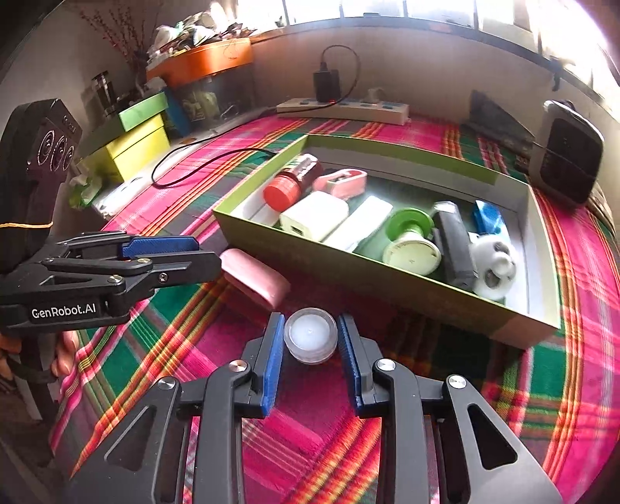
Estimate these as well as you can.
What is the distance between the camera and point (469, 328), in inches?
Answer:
4.4 inches
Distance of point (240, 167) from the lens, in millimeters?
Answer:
281 millimeters
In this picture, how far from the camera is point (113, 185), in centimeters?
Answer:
37.3 centimeters
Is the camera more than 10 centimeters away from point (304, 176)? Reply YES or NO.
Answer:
YES
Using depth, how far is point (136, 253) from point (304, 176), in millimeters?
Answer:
146 millimeters
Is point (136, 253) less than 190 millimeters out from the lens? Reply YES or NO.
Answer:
YES
